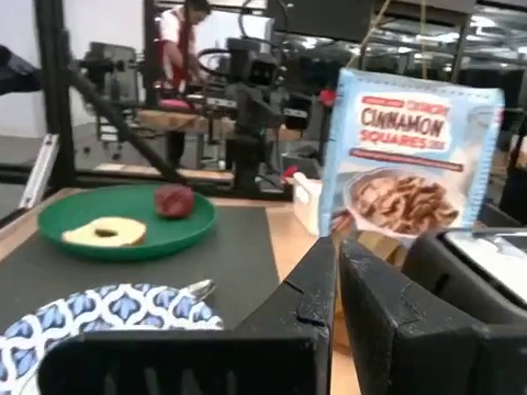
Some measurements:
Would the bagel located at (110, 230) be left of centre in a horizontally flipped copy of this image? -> No.
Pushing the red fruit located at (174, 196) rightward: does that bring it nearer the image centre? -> Yes.
